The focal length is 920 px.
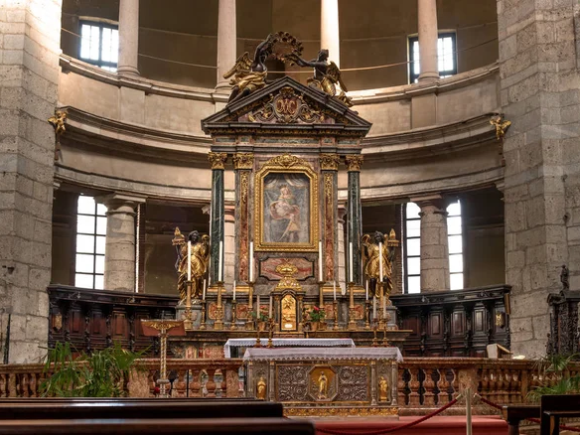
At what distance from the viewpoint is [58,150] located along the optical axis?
1961 centimetres

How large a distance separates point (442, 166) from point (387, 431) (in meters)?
13.9

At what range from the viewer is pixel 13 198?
17723 mm

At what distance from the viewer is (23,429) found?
7.43 ft

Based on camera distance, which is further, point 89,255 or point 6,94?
point 89,255

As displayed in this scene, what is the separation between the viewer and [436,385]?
37.7ft

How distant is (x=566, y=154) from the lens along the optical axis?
1834 centimetres

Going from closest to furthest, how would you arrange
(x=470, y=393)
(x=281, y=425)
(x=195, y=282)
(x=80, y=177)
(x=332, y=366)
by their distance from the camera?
(x=281, y=425)
(x=470, y=393)
(x=332, y=366)
(x=195, y=282)
(x=80, y=177)

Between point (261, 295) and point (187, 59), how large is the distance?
38.1ft

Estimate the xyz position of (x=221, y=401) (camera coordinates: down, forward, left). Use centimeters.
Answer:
(66, 327, 24)

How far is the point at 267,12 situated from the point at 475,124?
8.46m

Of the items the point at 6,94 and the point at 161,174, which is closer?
the point at 6,94

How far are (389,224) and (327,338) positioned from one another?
10998 mm

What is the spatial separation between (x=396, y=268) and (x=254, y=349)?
48.0ft

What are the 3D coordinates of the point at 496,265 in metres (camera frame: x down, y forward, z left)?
(1.31, 24.97, -5.59)

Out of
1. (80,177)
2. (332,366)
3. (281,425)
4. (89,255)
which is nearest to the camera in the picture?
(281,425)

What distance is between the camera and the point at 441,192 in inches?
855

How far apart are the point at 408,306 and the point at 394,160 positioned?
3.67 metres

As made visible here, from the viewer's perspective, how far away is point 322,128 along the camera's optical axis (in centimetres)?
1733

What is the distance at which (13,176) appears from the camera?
58.4 ft

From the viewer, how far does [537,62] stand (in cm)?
1871

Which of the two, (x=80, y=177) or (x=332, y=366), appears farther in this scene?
(x=80, y=177)

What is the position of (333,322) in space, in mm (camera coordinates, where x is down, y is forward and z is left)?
(1836, 16111, -757)
